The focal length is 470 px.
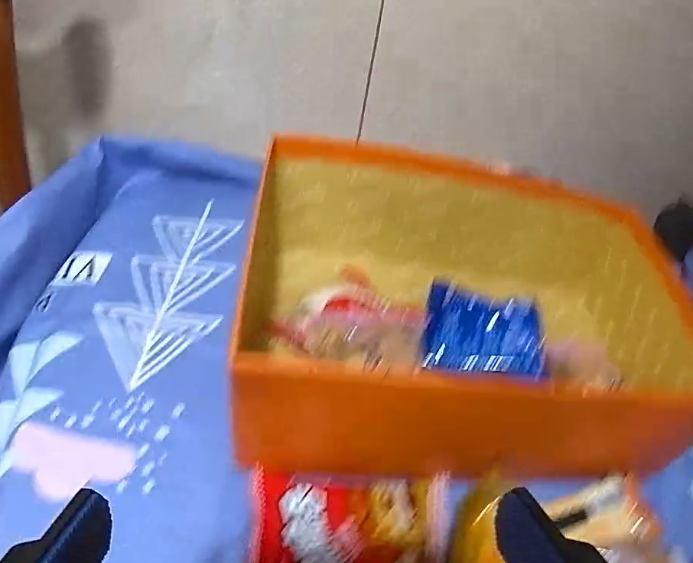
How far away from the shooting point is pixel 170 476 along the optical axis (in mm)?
257

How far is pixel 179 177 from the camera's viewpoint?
1.578 feet

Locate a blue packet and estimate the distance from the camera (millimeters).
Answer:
[486,337], 345 millimeters

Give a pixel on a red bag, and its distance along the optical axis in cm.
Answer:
[316,548], 21.7 cm

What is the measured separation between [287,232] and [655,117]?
468mm

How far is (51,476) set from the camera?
23.7 cm

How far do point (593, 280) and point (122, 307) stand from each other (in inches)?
17.45

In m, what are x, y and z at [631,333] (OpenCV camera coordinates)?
(0.261, 0.036, 0.372)

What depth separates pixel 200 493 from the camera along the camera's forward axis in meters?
0.253

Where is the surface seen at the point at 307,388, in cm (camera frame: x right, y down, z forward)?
(-1.7, 4.6, 20.0)

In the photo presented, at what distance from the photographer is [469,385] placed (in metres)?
0.203

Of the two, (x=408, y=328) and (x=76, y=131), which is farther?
(x=76, y=131)

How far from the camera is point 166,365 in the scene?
0.317 m

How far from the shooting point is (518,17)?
15.99 inches

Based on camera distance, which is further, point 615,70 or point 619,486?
point 615,70

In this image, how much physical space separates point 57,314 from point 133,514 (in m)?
0.189

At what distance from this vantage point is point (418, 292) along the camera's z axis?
413 mm

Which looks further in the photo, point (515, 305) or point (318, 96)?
point (318, 96)

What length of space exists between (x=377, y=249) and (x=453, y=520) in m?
0.241

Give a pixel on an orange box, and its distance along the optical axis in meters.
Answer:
(469,423), 0.224 meters
